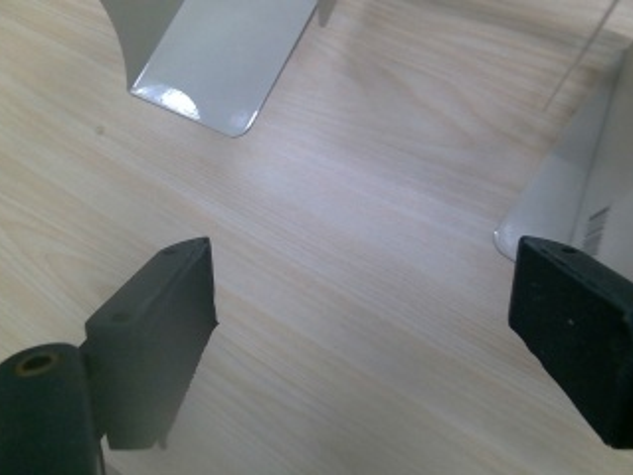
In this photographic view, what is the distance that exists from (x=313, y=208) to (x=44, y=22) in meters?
0.23

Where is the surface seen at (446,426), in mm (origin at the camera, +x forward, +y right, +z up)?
(201, 61, -89)

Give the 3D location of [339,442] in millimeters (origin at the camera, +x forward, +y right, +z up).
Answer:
(208, 11, -100)

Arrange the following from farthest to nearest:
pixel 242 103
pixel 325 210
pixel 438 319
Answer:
pixel 242 103
pixel 325 210
pixel 438 319

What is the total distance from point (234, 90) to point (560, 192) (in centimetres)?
18.9

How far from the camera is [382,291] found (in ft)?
0.72

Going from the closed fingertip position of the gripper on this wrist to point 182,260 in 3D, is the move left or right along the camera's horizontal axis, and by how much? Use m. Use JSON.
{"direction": "left", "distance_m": 0.038}

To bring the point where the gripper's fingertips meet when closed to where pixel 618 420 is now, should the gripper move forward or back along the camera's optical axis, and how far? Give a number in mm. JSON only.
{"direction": "back", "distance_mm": 44}

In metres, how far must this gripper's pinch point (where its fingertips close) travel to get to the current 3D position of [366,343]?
0.11

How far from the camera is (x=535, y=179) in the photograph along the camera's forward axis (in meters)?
0.22

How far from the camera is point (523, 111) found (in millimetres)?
225

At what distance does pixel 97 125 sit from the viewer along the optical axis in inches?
10.65

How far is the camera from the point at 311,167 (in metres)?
0.24

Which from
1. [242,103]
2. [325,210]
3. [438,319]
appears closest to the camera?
[438,319]

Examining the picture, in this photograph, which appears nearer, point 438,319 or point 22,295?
point 438,319

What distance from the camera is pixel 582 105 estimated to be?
8.67 inches

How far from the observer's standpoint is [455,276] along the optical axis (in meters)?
0.21

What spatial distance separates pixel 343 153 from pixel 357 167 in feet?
0.04

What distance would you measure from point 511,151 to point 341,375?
0.14 meters

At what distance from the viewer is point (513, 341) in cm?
20.3

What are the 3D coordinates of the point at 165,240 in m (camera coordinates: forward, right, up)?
(0.246, -0.086, -0.002)

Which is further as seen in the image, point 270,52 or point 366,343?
point 270,52

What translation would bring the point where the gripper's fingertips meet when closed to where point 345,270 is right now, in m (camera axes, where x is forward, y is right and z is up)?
(0.112, 0.004, -0.011)

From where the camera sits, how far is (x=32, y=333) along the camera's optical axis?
0.817 ft

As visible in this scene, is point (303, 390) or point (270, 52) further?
point (270, 52)

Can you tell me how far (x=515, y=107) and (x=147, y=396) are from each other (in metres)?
0.23

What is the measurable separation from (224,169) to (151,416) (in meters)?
0.19
